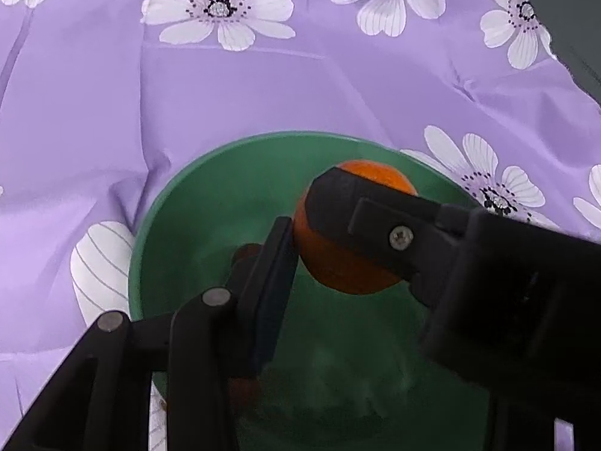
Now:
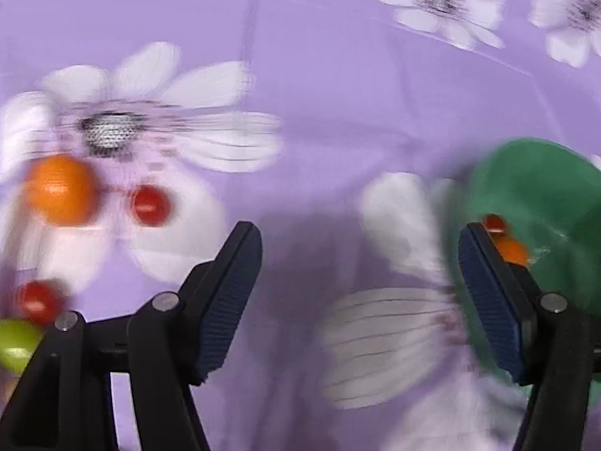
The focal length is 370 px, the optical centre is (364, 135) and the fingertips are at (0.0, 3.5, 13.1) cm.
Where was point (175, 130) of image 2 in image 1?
out of view
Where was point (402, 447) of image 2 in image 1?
out of view
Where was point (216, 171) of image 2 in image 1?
out of view
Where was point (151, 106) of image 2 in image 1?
out of view
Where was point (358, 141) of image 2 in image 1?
[65, 195]
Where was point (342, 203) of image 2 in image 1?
[51, 271]
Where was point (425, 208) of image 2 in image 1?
[120, 260]
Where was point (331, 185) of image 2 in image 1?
[42, 251]
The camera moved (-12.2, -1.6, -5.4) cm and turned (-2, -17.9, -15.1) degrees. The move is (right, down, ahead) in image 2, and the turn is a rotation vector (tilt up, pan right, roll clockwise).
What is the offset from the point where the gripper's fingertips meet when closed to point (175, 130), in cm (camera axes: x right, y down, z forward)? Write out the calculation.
Same point in image 1: out of view, so can't triangulate
Depth ≈ 22.1 cm
Right of the camera ≈ -12.4 cm
Down from the camera ≈ -0.3 cm
From the fingertips = (right, down, depth) - fingertips = (-12.4, -0.3, 22.1) - (0.0, 3.5, 13.1) = (-12.4, -3.8, 9.0) cm
Between the fingers? no
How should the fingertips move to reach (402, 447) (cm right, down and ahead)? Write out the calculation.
Same point in image 1: out of view, so can't triangulate
Depth ≈ 15.0 cm
Right of the camera ≈ 2.1 cm
Down from the camera ≈ 17.3 cm
From the fingertips = (right, down, depth) - fingertips = (2.1, 17.3, 15.0) - (0.0, 3.5, 13.1) = (2.1, 13.8, 1.9) cm
Between the fingers? no
